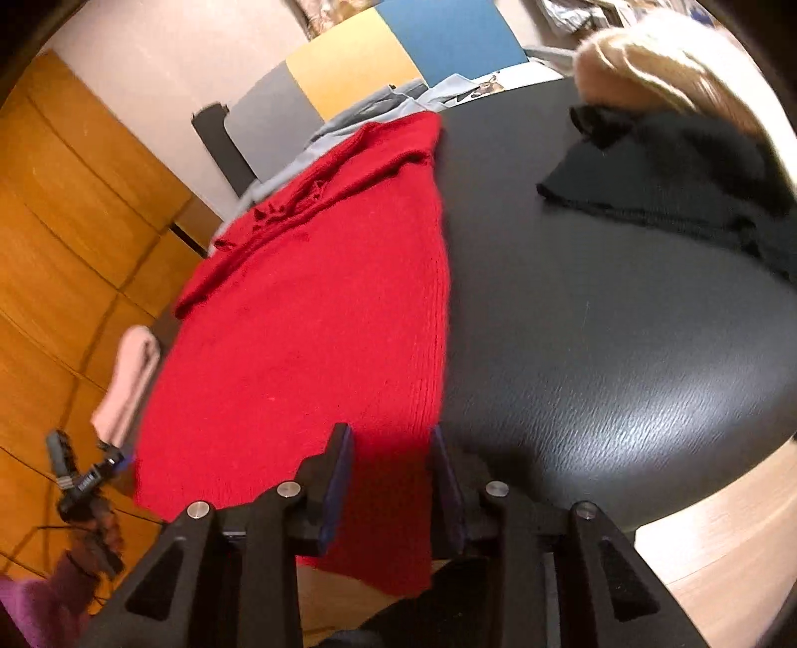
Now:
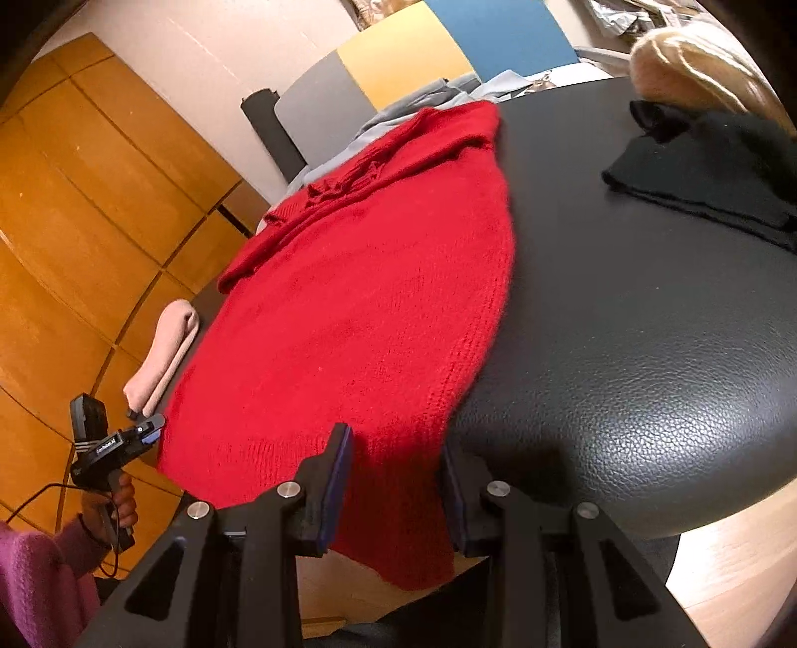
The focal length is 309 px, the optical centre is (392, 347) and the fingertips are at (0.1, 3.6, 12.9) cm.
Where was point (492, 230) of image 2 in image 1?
[428, 251]
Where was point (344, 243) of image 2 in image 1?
[291, 268]
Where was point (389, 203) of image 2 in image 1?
[332, 225]
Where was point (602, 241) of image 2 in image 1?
[536, 256]
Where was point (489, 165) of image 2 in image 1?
[428, 182]
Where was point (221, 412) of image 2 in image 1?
[188, 442]
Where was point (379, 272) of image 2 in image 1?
[322, 299]
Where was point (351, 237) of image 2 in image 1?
[297, 262]
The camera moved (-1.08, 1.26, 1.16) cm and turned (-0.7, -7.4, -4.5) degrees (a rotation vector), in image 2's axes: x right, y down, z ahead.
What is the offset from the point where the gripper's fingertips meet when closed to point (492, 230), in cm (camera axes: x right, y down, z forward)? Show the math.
Same point in image 1: (428, 251)
Lens distortion: too large to triangulate
Estimated depth ≈ 18.3 cm
Right of the camera ≈ 6.6 cm
Down from the camera ≈ -7.6 cm
Offset = (right, down, depth) - fingertips = (6.6, -7.6, 18.3) - (0.1, 3.6, 12.9) = (6.5, -11.2, 5.4) cm
Between the fingers? no
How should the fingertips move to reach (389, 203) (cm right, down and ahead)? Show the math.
Same point in image 1: (332, 225)
Lens distortion: too large to triangulate
Estimated depth ≈ 28.9 cm
Right of the camera ≈ -0.3 cm
Down from the camera ≈ -14.6 cm
Offset = (right, down, depth) - fingertips = (-0.3, -14.6, 28.9) - (0.1, 3.6, 12.9) = (-0.4, -18.2, 16.0) cm
Between the fingers? no
